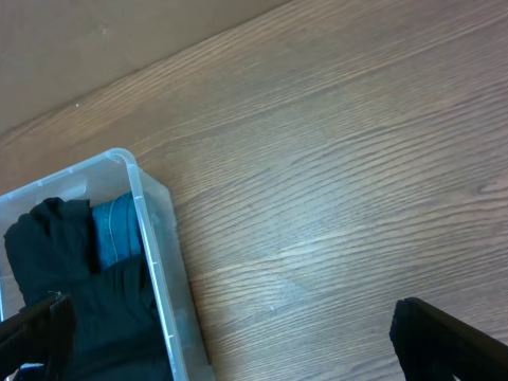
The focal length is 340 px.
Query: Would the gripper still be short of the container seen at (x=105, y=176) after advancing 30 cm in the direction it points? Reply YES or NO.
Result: YES
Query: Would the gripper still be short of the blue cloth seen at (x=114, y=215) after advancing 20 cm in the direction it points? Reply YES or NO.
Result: YES
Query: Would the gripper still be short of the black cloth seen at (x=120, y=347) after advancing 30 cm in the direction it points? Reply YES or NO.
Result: NO
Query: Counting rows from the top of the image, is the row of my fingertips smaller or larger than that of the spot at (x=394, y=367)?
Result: The row number is smaller for the fingertips.
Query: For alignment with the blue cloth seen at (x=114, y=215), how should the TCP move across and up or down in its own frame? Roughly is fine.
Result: Shift 16 cm left and 16 cm down.
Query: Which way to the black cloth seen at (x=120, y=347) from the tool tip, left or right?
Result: Hmm, left.
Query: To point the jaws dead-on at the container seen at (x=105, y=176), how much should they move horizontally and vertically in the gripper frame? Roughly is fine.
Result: Go 18 cm left and 11 cm down.
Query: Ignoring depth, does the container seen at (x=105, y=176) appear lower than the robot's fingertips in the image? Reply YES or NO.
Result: NO.
